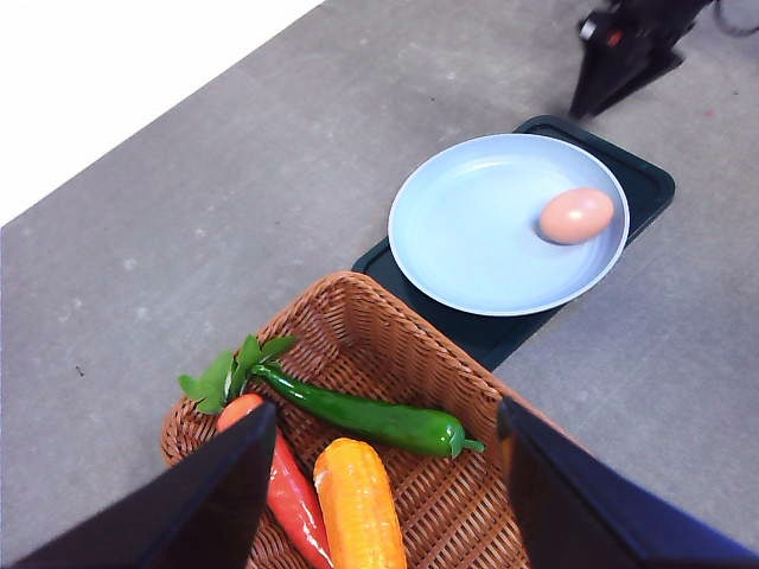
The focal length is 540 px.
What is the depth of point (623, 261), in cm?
45.7
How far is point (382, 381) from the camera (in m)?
0.433
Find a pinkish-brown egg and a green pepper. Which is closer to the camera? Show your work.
Pinkish-brown egg: pixel (578, 215), depth: about 45.6 cm
Green pepper: pixel (368, 414), depth: about 39.0 cm
Compare the depths: 39.0 < 45.6
Closer to the camera: green pepper
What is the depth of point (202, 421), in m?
0.406
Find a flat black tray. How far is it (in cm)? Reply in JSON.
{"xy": [640, 191], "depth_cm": 48.9}
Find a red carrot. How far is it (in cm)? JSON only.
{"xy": [286, 487], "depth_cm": 36.7}
